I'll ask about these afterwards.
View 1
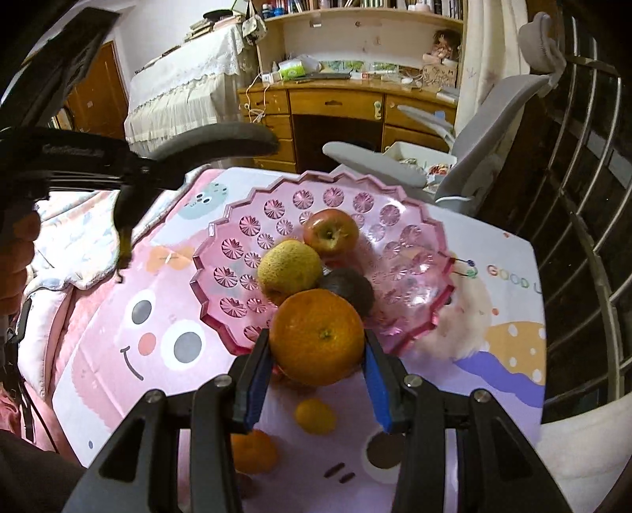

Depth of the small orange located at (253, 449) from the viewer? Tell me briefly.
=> Looks like 0.153 metres.
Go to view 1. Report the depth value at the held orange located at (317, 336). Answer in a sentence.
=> It's roughly 0.100 metres from the lens.
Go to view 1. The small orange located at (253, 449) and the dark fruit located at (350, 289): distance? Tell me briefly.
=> Close to 0.161 metres.
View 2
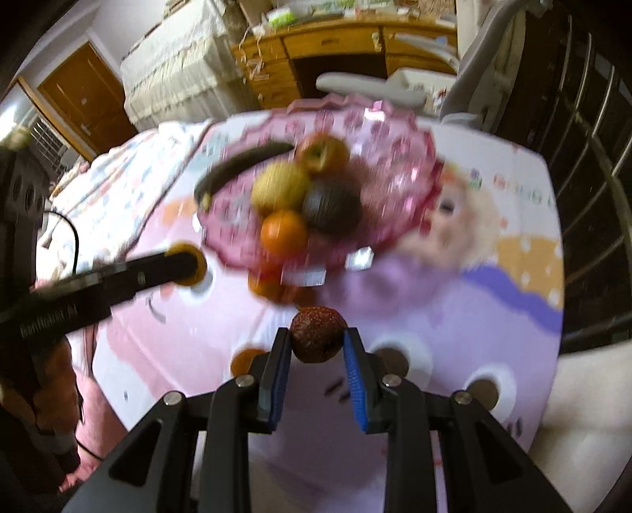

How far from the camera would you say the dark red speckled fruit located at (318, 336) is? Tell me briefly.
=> Depth: 0.114 metres.
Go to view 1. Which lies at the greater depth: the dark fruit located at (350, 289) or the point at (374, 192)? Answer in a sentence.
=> The point at (374, 192) is further away.
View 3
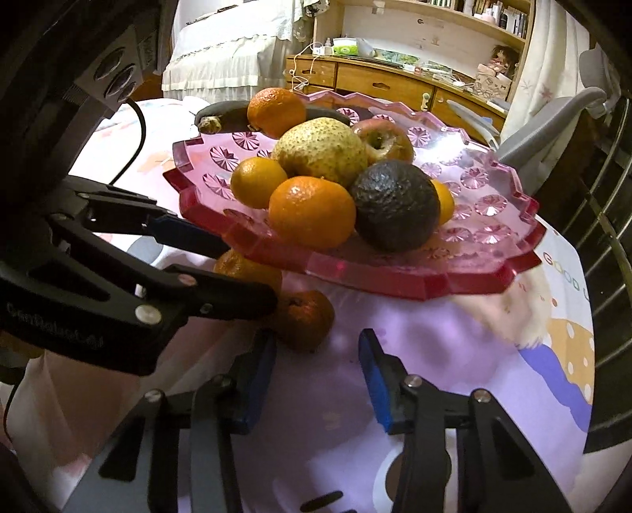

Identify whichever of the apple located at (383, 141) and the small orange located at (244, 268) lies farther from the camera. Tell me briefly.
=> Probably the apple.
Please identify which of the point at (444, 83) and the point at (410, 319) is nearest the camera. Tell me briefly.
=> The point at (410, 319), it seems.
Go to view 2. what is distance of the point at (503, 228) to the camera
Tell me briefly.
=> Estimated at 0.215 metres.
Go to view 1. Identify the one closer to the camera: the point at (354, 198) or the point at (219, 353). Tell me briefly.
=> Should be the point at (219, 353).
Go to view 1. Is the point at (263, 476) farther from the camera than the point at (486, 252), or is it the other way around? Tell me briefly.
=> the point at (486, 252)
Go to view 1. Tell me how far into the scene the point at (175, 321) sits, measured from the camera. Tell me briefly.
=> About 0.270 metres from the camera.
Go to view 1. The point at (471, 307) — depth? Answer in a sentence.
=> That's 0.252 metres.
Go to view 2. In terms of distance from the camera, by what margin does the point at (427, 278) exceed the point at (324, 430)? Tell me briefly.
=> 0.031 metres, approximately.
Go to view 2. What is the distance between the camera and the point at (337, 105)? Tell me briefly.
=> 0.274 metres, roughly.
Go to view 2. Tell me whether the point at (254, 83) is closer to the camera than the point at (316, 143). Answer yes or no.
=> no
